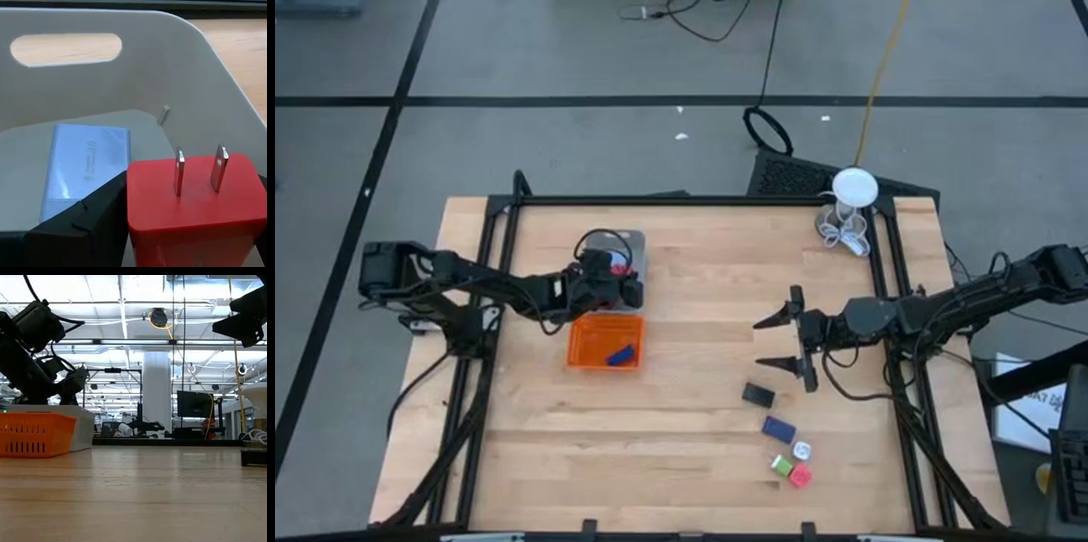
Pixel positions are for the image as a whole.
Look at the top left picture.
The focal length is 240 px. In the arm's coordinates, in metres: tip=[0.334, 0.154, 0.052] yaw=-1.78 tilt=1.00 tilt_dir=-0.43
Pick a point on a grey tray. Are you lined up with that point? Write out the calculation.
Grey tray: at (220, 88)
Spot straight below the gripper: (184, 178)
Gap right in the image ≈ 0.020 m
Gap up in the image ≈ 0.051 m
Image right, in the arm's axes = (cos(yaw), sin(yaw)) = (cos(-1.78), sin(-1.78)) = (-0.208, -0.978)
Image up, in the arm's axes = (-sin(yaw), cos(yaw)) = (0.978, -0.208)
Move = gap right * image right + gap up * image up = 0.020 * (-0.208, -0.978) + 0.051 * (0.978, -0.208) = (0.046, -0.030) m
Goal = tip + move = (0.334, 0.154) + (0.046, -0.030) = (0.380, 0.124) m
Length of the move = sqrt(0.046^2 + (-0.030)^2) = 0.055 m
Lined up (within 0.02 m)? 0.055 >= 0.02, so no
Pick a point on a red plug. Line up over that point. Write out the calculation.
Red plug: at (197, 204)
Spot straight below the gripper: (184, 178)
Gap right in the image ≈ -0.008 m (measured parallel to the ground, though from here the point appears right of the landing spot)
Gap up in the image ≈ -0.022 m
Image right, in the arm's axes = (cos(yaw), sin(yaw)) = (cos(-1.78), sin(-1.78)) = (-0.208, -0.978)
Image up, in the arm's axes = (-sin(yaw), cos(yaw)) = (0.978, -0.208)
Move = gap right * image right + gap up * image up = -0.008 * (-0.208, -0.978) + (-0.022) * (0.978, -0.208) = (-0.020, 0.012) m
Goal = tip + move = (0.334, 0.154) + (-0.020, 0.012) = (0.314, 0.166) m
Length of the move = sqrt((-0.020)^2 + 0.012^2) = 0.023 m
Lined up before the move (within 0.02 m)? 0.023 >= 0.02, so no
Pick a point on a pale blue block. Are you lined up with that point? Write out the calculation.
Pale blue block: at (84, 167)
Spot straight below the gripper: (184, 178)
Gap right in the image ≈ -0.045 m
Gap up in the image ≈ 0.014 m
Image right, in the arm's axes = (cos(yaw), sin(yaw)) = (cos(-1.78), sin(-1.78)) = (-0.208, -0.978)
Image up, in the arm's axes = (-sin(yaw), cos(yaw)) = (0.978, -0.208)
Move = gap right * image right + gap up * image up = -0.045 * (-0.208, -0.978) + 0.014 * (0.978, -0.208) = (0.023, 0.041) m
Goal = tip + move = (0.334, 0.154) + (0.023, 0.041) = (0.357, 0.195) m
Length of the move = sqrt(0.023^2 + 0.041^2) = 0.047 m
Lined up (within 0.02 m)? 0.047 >= 0.02, so no
